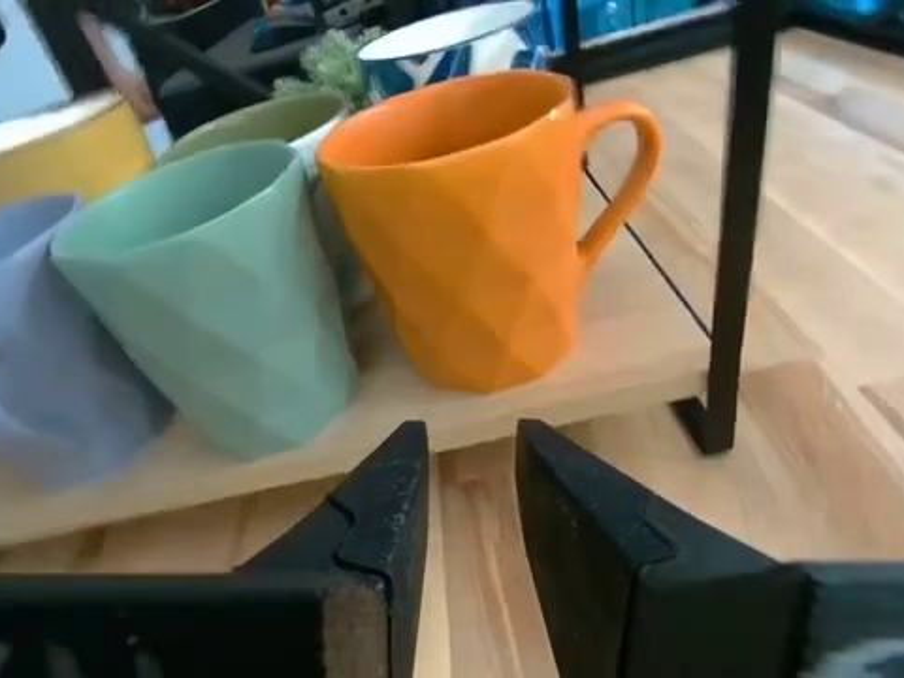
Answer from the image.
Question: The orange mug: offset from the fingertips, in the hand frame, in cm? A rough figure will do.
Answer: 1 centimeter right; 3 centimeters up; 9 centimeters forward

